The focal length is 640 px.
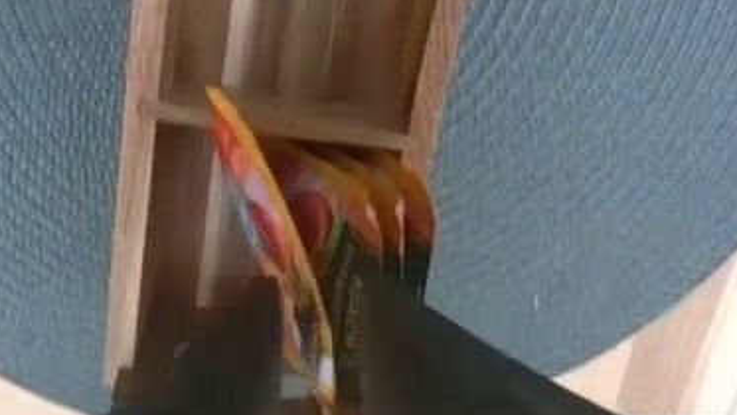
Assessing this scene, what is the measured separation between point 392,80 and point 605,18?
7.3 cm

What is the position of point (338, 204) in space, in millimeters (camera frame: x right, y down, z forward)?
(-7, -1, 145)

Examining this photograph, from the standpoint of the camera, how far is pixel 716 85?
0.229m

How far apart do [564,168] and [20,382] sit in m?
0.209

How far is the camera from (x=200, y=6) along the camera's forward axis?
181 mm

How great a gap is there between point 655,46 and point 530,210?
6.5cm

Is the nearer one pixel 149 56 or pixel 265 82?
pixel 149 56

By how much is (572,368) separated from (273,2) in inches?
6.91

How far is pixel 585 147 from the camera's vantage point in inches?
9.00

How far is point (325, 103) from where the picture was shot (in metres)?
0.193

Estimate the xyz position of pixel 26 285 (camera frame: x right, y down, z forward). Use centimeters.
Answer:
(-12.0, 2.8, 21.0)

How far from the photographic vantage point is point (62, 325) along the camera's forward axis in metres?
0.217

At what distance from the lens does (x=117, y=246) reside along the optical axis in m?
0.160

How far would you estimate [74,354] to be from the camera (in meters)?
0.221

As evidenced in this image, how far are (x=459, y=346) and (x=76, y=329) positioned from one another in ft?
0.597

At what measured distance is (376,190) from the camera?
144 millimetres

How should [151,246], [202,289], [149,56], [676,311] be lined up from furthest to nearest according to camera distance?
[676,311] > [202,289] > [151,246] > [149,56]

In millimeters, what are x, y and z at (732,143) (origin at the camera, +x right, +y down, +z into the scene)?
(121, -22, 237)

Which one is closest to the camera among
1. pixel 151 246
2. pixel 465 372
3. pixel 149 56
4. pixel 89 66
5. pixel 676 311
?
pixel 465 372

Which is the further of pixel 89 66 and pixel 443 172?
pixel 443 172

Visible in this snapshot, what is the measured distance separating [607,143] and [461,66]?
0.058 meters

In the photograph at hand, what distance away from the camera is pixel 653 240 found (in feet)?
0.804
